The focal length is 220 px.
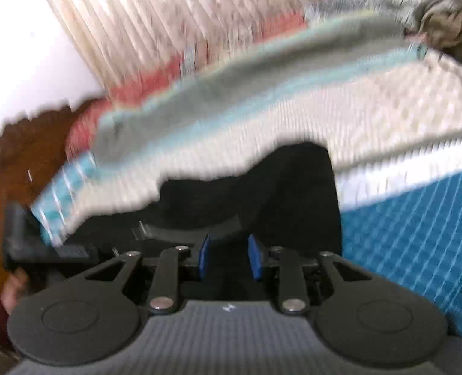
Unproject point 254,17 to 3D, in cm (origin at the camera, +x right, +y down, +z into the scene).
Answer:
(15.0, -102.9, 106.8)

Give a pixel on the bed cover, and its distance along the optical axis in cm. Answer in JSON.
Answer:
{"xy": [412, 239], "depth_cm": 13.4}

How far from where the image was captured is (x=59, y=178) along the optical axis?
2.936 ft

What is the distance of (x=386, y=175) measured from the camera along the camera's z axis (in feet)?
0.619

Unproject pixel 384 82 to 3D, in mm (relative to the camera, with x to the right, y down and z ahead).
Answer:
(287, -196, 313)

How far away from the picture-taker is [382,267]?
0.450 ft

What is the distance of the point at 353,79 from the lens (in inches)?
14.92

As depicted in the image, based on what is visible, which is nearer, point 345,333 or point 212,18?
point 345,333

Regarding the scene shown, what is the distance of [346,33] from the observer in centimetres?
46.9

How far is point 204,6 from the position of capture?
40.30 inches

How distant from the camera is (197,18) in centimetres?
108.5

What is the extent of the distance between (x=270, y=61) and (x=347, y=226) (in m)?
0.582

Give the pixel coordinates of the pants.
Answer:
(292, 188)

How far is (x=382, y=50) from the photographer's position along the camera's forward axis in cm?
40.7

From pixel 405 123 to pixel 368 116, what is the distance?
64 mm

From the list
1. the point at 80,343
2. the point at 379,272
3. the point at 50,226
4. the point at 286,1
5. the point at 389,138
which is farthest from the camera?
the point at 286,1

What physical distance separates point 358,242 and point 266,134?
0.281m

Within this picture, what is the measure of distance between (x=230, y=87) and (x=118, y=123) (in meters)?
0.572

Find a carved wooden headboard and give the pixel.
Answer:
(25,149)

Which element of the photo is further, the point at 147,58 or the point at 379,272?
the point at 147,58
